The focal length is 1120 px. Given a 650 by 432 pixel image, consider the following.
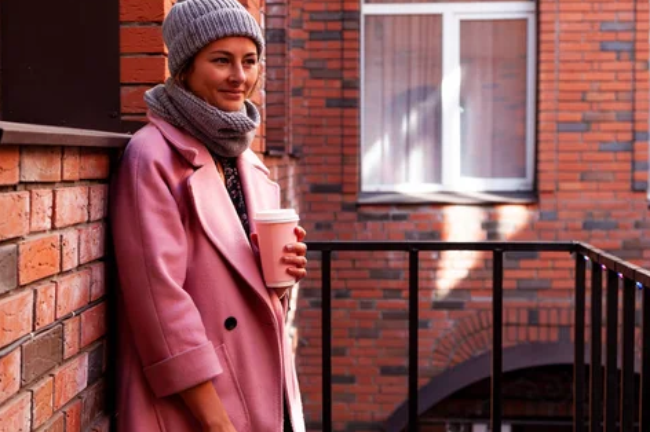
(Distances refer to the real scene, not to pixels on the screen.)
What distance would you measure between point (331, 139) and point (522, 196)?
1.51m

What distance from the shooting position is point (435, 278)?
826 cm

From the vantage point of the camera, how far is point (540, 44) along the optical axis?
829 cm

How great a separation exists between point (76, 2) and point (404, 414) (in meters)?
5.85

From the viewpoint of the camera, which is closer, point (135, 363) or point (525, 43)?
point (135, 363)

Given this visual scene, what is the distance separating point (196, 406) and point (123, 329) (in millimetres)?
266

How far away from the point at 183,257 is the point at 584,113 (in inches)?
260

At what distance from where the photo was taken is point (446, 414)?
821cm

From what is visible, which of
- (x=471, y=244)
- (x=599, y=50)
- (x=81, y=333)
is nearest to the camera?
(x=81, y=333)

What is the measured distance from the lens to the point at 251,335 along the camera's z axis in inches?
88.8

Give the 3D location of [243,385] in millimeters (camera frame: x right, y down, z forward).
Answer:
(-165, 343, 2250)

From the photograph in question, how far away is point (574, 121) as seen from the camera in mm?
8321

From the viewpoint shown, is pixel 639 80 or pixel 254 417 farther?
pixel 639 80

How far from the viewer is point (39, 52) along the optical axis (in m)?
2.71

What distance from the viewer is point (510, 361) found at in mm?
8012

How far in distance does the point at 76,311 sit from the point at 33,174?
356mm

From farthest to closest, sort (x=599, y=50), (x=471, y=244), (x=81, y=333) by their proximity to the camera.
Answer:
(x=599, y=50), (x=471, y=244), (x=81, y=333)

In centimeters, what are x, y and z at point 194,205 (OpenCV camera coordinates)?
(-25, -2, 218)

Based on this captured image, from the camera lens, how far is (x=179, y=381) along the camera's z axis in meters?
2.10

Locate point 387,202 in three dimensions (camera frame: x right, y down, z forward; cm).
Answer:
(47, -10, 838)

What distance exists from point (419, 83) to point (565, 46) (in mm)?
1140

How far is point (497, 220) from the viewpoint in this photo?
832 cm

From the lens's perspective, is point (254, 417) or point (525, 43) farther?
point (525, 43)
